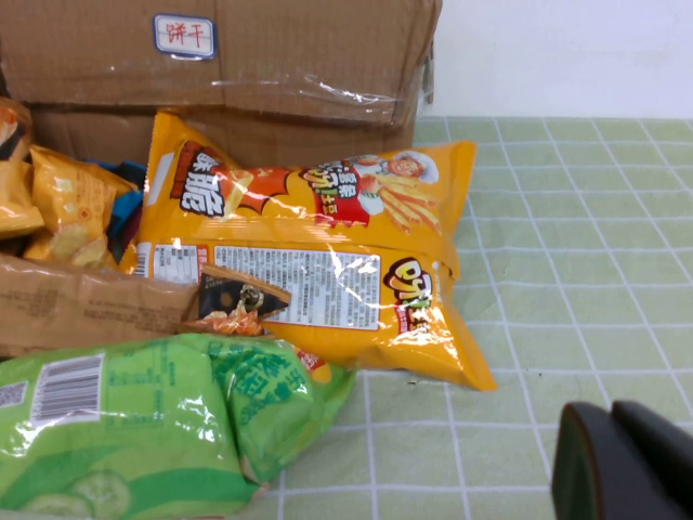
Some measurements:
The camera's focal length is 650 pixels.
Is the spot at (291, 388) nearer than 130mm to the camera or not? No.
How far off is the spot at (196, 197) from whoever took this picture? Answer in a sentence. The distance from the camera to the spot at (196, 197) is 398mm.
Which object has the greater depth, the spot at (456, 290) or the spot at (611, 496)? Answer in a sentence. Seen from the camera, of the spot at (456, 290) and the spot at (611, 496) the further one is the spot at (456, 290).
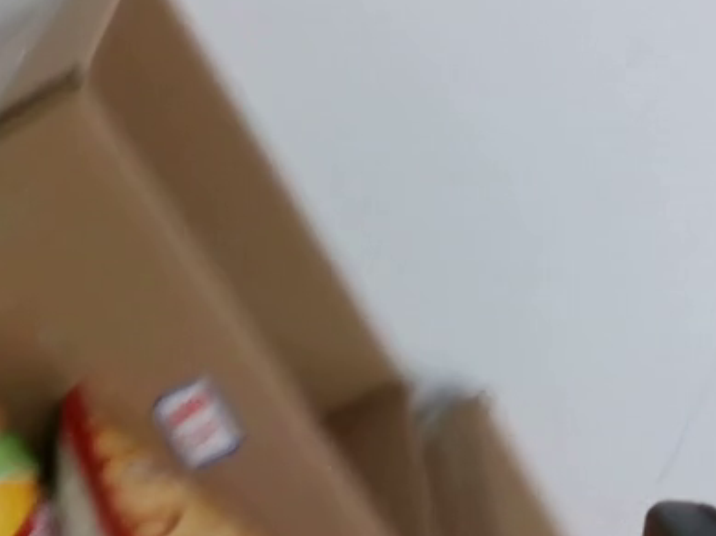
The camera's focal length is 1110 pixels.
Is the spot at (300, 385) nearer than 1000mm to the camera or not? Yes.
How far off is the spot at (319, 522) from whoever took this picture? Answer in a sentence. The distance from the camera to the spot at (319, 522) is 476mm.
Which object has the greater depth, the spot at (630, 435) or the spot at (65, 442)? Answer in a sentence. Seen from the camera, of the spot at (630, 435) and the spot at (65, 442) the further one is the spot at (630, 435).
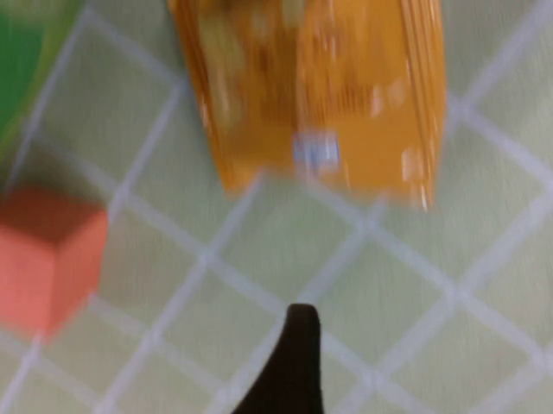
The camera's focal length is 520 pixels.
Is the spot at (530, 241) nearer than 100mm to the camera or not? No.
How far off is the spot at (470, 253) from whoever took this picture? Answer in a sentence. The distance from the camera to the spot at (470, 253) is 178mm.
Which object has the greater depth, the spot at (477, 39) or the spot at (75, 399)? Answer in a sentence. Seen from the camera, of the spot at (477, 39) and the spot at (75, 399) the further one is the spot at (75, 399).
